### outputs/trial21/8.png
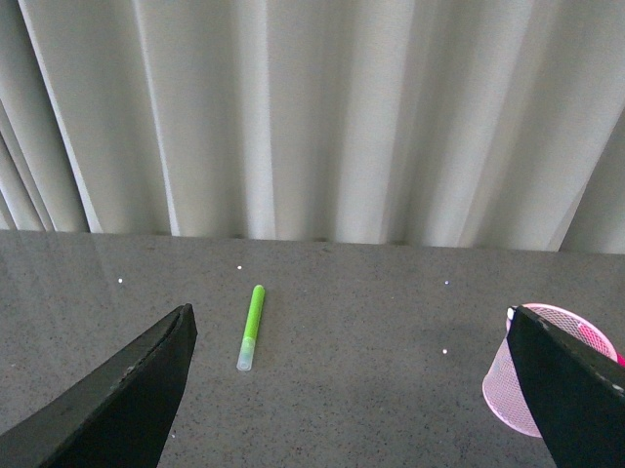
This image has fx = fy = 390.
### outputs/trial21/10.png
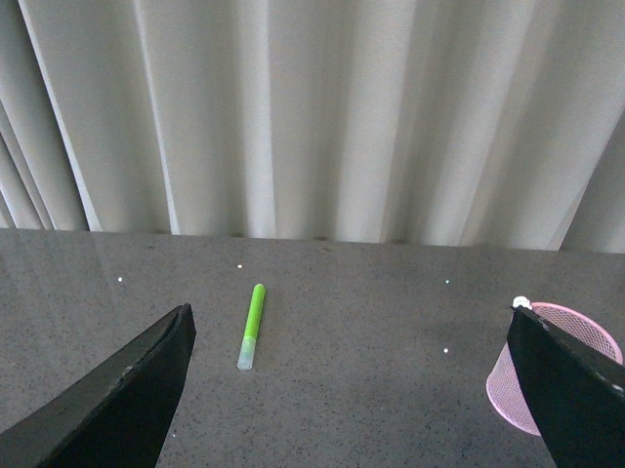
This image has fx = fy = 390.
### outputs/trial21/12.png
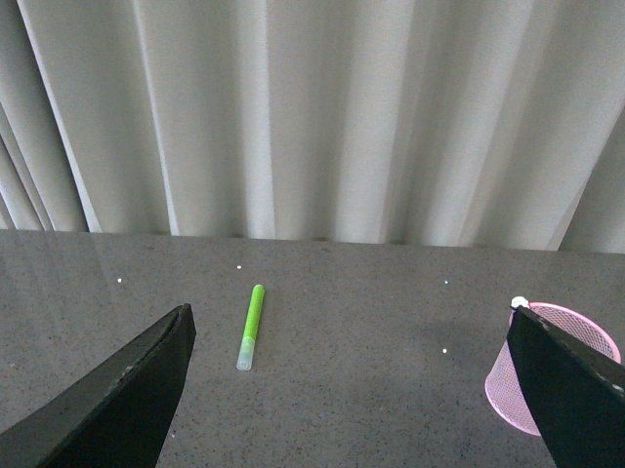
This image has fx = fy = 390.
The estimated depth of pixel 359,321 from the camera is 0.500 m.
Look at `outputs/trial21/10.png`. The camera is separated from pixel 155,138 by 0.565 m.
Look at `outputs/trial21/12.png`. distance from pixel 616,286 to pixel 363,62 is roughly 0.512 m
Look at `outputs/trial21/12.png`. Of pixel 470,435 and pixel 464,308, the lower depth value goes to pixel 470,435.
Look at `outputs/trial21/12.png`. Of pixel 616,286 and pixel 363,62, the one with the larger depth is pixel 616,286.
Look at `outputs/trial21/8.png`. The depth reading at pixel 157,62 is 0.495 m.
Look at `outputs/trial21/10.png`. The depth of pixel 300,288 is 0.549 m.
